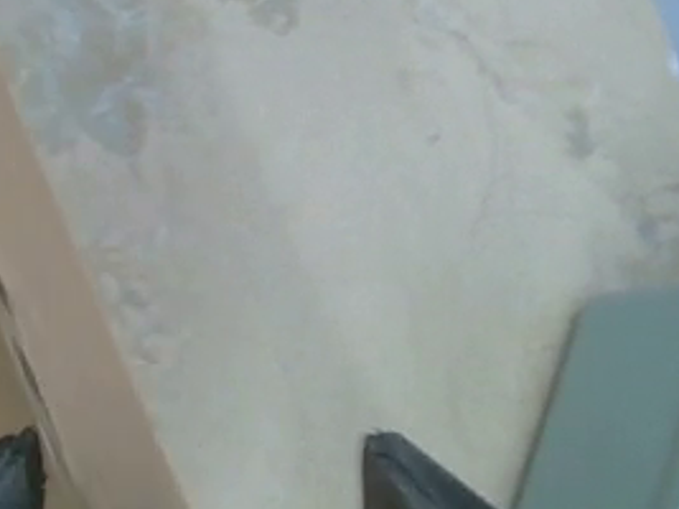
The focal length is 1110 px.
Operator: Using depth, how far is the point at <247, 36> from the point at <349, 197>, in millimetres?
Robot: about 77 millimetres
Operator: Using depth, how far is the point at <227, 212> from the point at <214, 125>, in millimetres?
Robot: about 34 millimetres
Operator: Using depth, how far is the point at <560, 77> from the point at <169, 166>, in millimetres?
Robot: about 195 millimetres
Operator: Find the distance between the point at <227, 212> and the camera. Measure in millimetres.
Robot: about 430 millimetres
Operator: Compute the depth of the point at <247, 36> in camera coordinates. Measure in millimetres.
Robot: about 436 millimetres
